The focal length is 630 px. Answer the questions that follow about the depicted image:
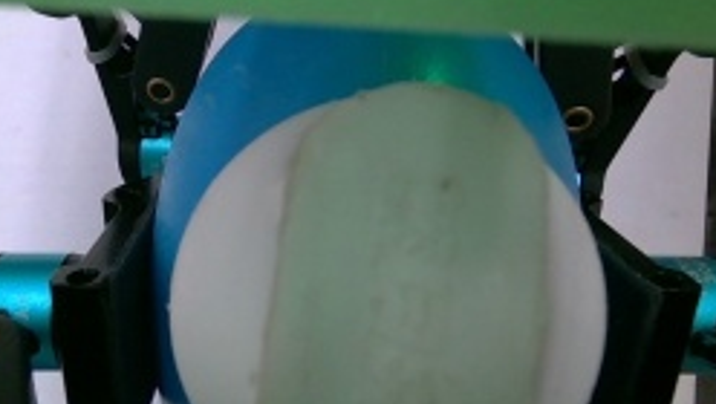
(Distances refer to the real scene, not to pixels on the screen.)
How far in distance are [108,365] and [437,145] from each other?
0.05m

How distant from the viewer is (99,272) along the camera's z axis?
0.07 metres

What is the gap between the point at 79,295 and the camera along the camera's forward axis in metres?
0.07

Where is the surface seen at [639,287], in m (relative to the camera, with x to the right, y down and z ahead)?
(0.034, 0.011, 0.081)

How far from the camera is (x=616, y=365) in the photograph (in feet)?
0.28

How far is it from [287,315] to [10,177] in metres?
0.32

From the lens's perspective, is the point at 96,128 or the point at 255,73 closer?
the point at 255,73

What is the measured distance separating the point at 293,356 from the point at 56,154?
313mm

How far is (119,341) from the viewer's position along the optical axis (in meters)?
0.07

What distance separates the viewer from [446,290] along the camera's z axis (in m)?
0.07

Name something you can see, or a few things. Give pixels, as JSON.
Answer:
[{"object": "cap", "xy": [385, 307]}]

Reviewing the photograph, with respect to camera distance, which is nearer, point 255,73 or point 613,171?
point 255,73

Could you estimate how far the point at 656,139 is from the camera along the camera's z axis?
35.4 centimetres

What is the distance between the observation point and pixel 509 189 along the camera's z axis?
7.0cm

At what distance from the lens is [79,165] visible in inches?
12.83

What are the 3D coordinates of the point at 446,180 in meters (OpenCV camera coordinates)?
(0.009, -0.002, 0.069)

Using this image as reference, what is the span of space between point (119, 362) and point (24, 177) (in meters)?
0.29
